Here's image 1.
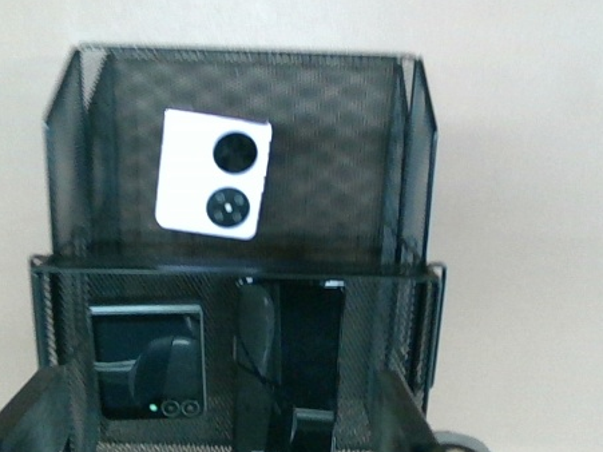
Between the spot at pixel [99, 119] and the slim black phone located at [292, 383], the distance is 25 centimetres.
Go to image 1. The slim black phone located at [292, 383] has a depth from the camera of 36 centimetres.
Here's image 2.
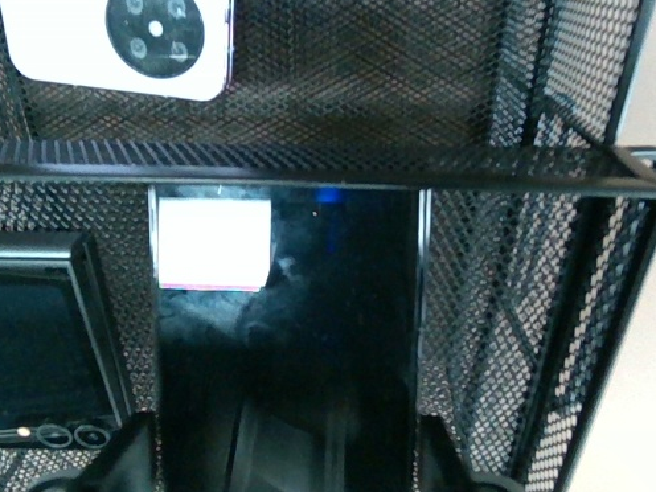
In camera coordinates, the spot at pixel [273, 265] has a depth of 14 centimetres.
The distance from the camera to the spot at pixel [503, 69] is 23 centimetres.
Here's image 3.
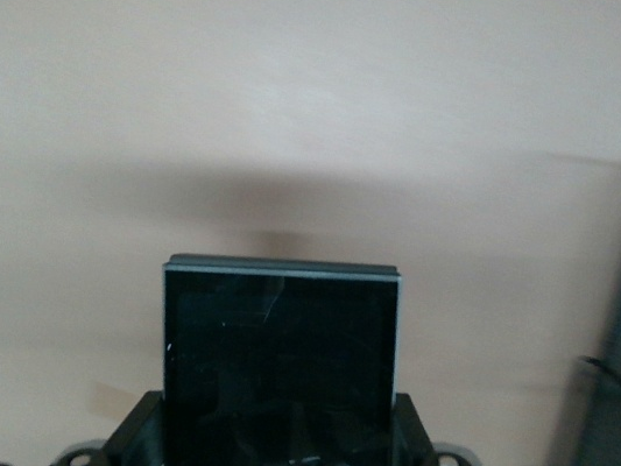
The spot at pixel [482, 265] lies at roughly 28 centimetres from the camera.
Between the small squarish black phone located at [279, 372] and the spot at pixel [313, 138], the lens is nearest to the small squarish black phone located at [279, 372].
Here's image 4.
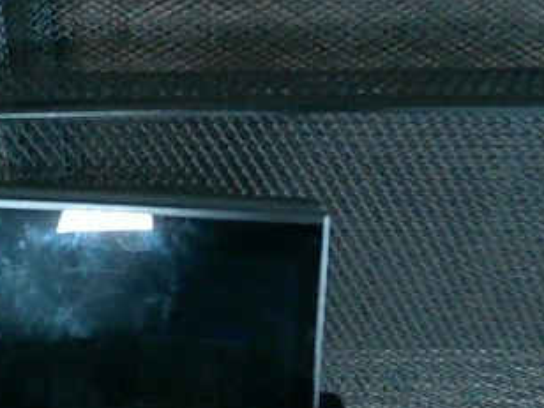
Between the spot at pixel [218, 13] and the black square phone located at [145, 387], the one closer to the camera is the black square phone located at [145, 387].
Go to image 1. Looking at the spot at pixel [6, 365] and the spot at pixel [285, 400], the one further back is the spot at pixel [6, 365].
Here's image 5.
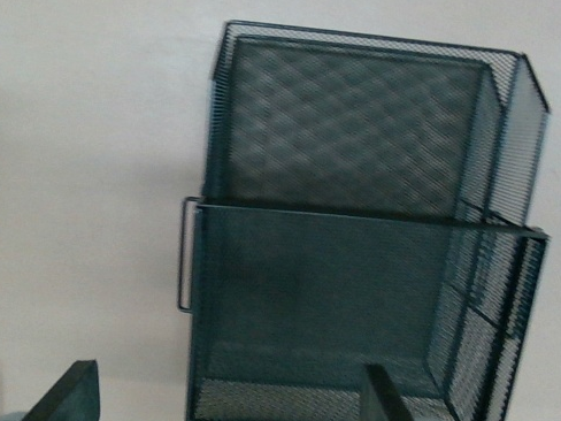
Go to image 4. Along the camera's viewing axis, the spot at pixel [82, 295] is 13 centimetres out.
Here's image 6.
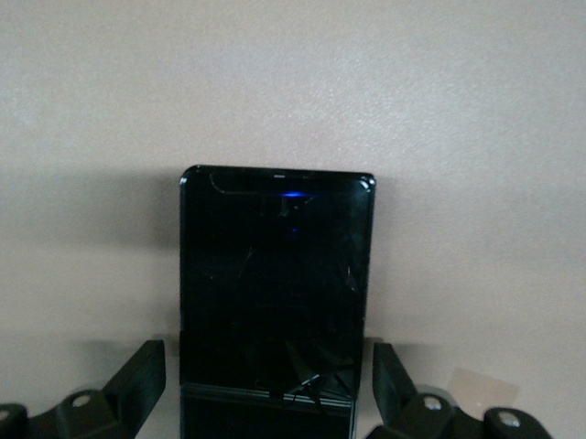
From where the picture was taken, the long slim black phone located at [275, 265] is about 13 centimetres away.
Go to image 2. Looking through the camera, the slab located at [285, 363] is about 14 centimetres away.
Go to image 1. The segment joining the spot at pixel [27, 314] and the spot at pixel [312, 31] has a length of 36 centimetres.
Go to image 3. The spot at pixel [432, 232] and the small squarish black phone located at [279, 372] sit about 17 centimetres from each other.
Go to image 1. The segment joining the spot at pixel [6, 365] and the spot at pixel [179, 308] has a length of 26 centimetres.
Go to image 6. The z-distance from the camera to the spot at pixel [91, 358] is 15 centimetres.
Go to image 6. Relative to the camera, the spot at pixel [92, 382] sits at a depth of 15 centimetres.
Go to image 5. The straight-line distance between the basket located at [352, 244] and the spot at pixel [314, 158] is 10 centimetres.
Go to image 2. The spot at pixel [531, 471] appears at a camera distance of 18 centimetres.
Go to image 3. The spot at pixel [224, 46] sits 25 centimetres from the camera.
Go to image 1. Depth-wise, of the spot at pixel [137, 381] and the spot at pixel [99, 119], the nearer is the spot at pixel [137, 381].
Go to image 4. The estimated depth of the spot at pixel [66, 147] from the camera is 28 centimetres.
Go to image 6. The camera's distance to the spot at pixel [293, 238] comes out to 13 centimetres.
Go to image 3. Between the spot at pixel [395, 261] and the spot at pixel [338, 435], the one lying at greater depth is the spot at pixel [395, 261].
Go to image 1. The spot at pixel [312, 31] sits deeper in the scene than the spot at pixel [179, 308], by 8 centimetres.
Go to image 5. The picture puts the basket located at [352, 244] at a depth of 46 centimetres.
